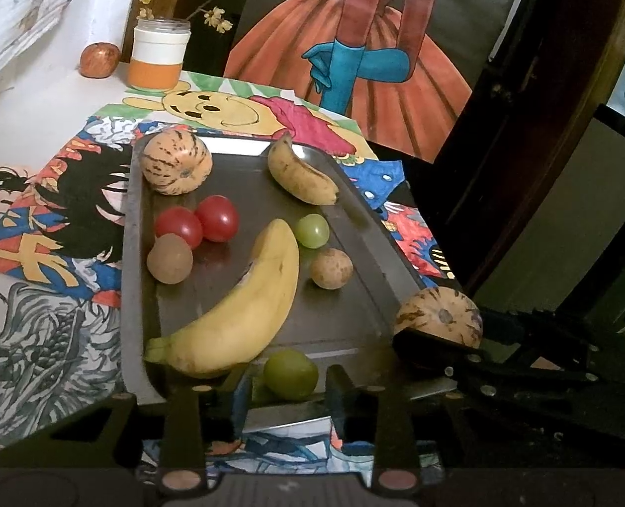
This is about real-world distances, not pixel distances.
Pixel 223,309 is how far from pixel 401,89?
Roughly 0.840 m.

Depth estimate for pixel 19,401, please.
The depth is 0.113 m.

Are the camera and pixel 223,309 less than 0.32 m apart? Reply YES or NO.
YES

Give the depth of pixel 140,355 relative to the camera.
Approximately 0.151 m.

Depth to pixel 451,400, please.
About 0.090 m from the camera.

